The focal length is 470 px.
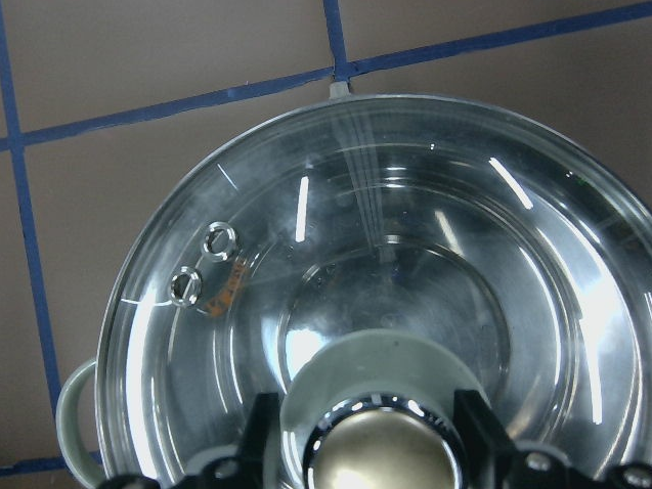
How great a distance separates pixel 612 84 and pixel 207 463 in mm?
323

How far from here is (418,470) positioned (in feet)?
0.401

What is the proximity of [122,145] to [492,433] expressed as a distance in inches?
12.20

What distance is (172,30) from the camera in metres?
0.333

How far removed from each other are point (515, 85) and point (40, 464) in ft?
1.400

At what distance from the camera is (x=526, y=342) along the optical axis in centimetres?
24.2

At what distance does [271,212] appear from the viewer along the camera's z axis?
8.83 inches

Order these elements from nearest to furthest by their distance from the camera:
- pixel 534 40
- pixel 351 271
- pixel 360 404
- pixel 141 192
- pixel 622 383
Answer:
pixel 360 404 → pixel 622 383 → pixel 351 271 → pixel 534 40 → pixel 141 192

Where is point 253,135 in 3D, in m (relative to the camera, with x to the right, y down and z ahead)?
(-0.030, -0.045, 0.197)

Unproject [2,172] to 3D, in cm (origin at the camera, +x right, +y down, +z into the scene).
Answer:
(-23.8, -5.3, 34.9)

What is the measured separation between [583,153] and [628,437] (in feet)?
0.398

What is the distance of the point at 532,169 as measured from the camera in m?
0.190

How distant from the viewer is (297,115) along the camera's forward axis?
0.195 meters

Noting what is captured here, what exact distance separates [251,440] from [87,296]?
0.267m

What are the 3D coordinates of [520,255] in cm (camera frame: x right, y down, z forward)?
(9.4, 0.5, 22.7)

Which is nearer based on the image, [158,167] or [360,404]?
[360,404]

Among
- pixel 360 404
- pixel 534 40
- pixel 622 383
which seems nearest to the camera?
pixel 360 404

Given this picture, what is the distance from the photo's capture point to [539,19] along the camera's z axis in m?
0.305

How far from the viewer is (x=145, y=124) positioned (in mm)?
336

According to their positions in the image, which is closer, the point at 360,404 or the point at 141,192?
the point at 360,404

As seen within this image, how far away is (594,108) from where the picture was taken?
0.301 meters

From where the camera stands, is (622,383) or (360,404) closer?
(360,404)

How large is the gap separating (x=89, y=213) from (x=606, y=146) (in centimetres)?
35.5
